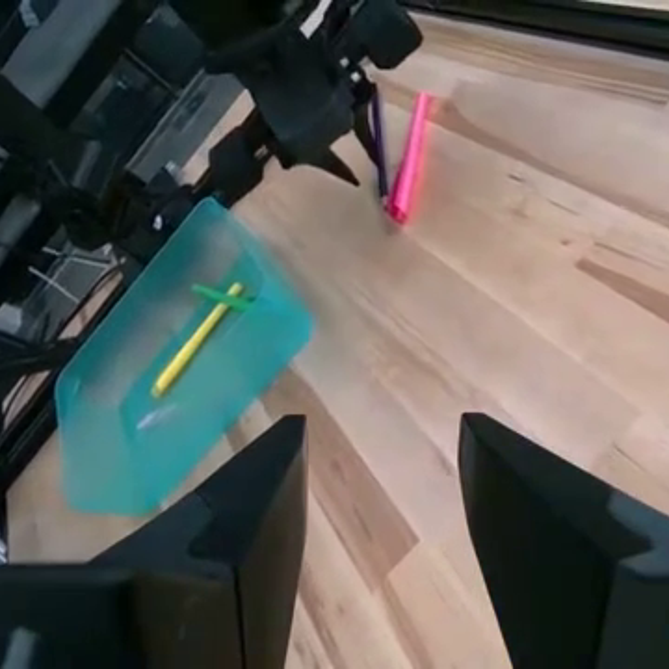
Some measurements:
[request] The teal tray @ column 140, row 437 needs to end up where the pencil @ column 168, row 374 is; how far left/right, up/down and forward/back should it go by the camera's axes? Give it in inches. Count right and up and forward as positive. Format: JSON
[reply] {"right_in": 1.0, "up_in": 2.4, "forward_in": 0.3}
[request] With the gripper camera view in mind, would the teal tray @ column 140, row 437 be narrower than 20 inches? Format: JSON
[reply] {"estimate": true}
